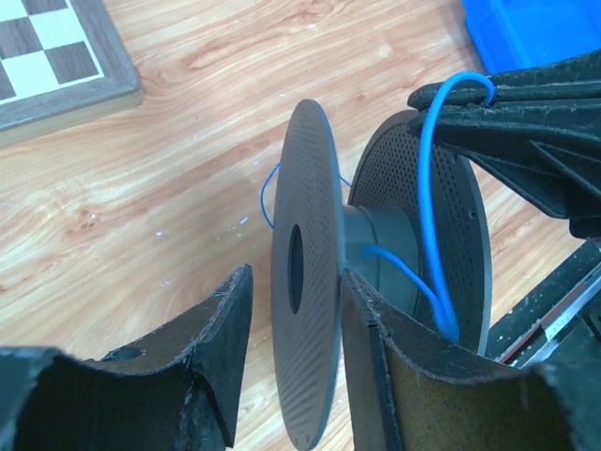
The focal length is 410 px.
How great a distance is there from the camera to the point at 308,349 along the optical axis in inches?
7.48

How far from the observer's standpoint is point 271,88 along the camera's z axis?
1.259 feet

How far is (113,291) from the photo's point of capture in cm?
30.8

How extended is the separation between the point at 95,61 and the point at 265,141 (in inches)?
5.88

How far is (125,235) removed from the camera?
31.9cm

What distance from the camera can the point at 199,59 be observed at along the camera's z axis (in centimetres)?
37.0

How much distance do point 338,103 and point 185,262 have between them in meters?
0.211

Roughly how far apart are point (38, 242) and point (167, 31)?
0.214m

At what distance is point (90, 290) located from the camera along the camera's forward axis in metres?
0.304

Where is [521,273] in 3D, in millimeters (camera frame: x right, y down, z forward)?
(228, 50, 416)

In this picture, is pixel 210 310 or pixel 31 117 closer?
pixel 210 310

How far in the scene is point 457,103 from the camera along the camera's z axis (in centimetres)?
13.2

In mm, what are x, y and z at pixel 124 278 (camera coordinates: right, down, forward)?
(-136, 41, 312)

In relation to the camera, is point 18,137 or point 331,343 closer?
point 331,343

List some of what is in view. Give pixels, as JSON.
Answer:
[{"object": "thin blue cable", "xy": [424, 189]}]

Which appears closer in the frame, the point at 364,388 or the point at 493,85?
the point at 364,388

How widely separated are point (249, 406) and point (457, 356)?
0.911 feet

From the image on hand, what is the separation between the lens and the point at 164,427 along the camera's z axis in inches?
2.24
